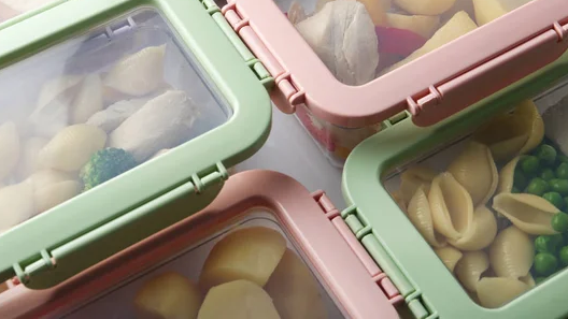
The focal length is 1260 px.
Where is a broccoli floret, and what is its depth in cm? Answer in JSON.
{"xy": [105, 165], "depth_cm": 56.9}
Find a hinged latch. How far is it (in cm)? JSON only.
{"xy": [265, 57], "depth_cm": 60.4}
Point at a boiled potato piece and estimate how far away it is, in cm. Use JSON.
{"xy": [440, 38], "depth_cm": 62.3}
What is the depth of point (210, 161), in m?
0.562
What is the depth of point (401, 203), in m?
0.604
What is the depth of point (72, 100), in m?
0.600
